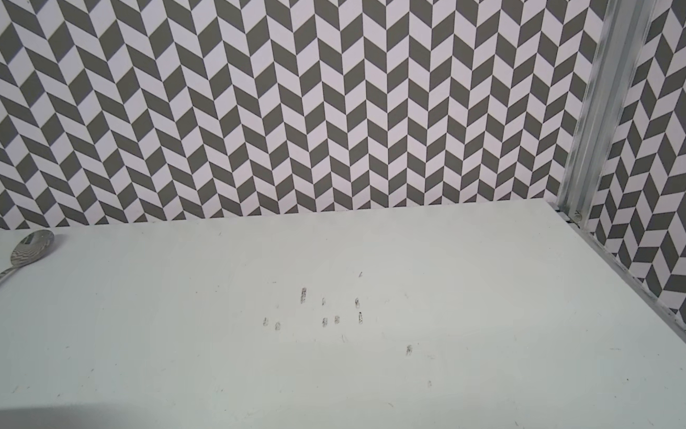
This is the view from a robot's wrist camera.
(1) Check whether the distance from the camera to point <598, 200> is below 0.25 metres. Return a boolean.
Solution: false
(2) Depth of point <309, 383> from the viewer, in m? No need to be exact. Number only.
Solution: 0.24
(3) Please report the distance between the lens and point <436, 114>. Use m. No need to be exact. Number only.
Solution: 0.44
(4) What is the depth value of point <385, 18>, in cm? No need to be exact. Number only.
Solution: 40
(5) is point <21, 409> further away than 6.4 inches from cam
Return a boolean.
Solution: true
